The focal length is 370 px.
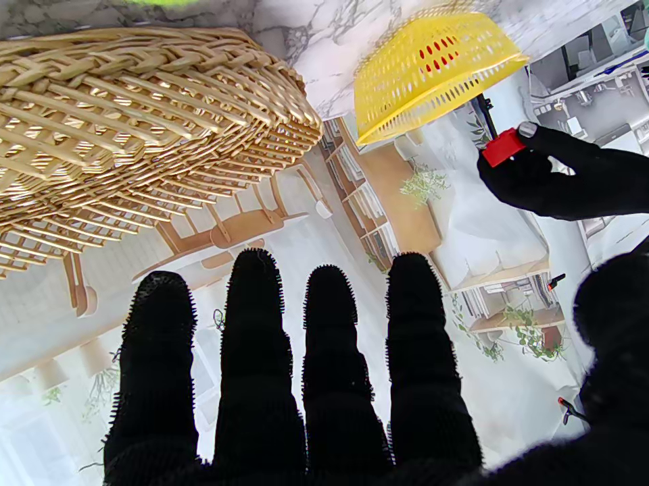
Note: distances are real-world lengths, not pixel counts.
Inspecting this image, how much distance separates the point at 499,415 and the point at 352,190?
78.8 centimetres

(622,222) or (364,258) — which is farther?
(622,222)

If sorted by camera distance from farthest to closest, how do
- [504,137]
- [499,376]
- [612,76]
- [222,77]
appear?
[612,76], [499,376], [504,137], [222,77]

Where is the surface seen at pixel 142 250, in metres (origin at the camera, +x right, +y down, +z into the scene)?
(-0.312, 0.012, 0.648)

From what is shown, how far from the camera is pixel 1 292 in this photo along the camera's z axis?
0.550 metres

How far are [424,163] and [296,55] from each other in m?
0.889

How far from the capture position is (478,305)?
113.6 centimetres

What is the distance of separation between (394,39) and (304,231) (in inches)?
22.16

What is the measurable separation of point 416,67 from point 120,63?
0.242 metres

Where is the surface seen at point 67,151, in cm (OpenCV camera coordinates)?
(-10.1, -3.6, 15.0)

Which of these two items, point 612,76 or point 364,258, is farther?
point 612,76

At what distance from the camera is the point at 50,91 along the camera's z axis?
156 millimetres

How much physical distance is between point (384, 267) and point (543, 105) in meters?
1.813

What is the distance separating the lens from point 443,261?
111.3cm

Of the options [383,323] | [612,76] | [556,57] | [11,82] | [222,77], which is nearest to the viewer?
[11,82]

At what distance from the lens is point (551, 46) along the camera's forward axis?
0.699 m

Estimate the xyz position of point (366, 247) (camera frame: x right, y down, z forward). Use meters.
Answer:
(0.116, 0.012, 0.998)

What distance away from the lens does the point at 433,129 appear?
3.753 feet

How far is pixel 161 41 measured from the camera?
7.49 inches

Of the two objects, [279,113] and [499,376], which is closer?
[279,113]

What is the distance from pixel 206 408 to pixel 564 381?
1212 millimetres

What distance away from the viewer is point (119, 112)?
0.534ft

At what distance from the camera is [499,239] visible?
116.4 centimetres
